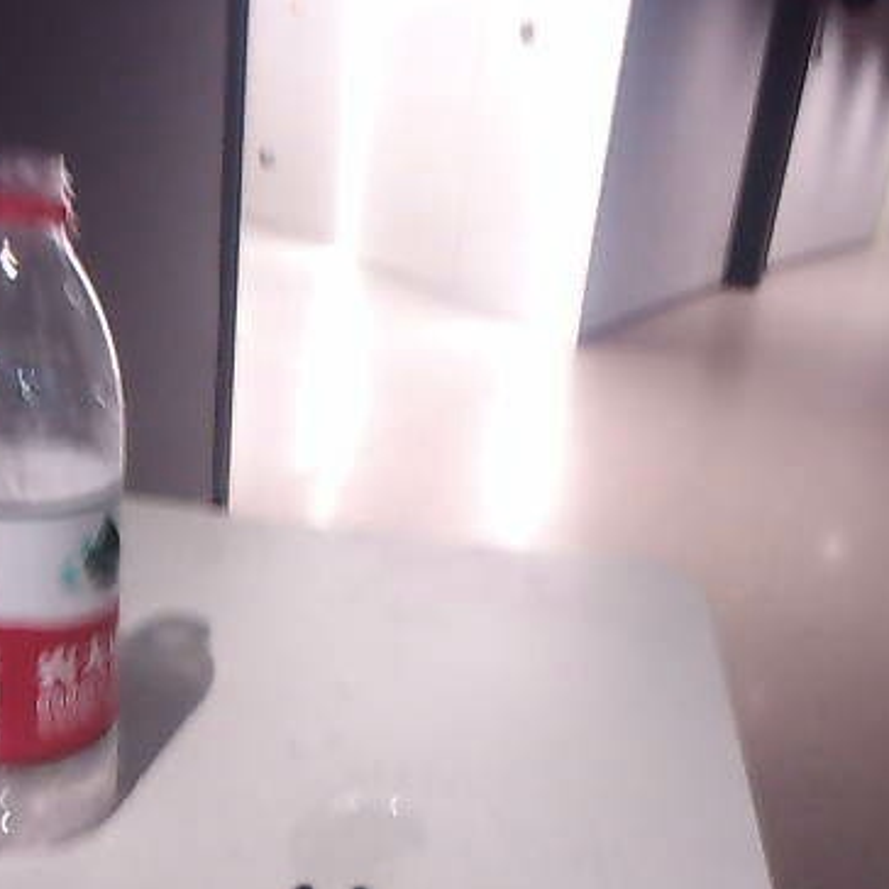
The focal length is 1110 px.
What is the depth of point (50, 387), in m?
0.332
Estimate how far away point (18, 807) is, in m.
0.371
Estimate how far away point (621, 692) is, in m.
0.542
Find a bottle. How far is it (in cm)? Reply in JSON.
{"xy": [10, 406], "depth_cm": 32.8}
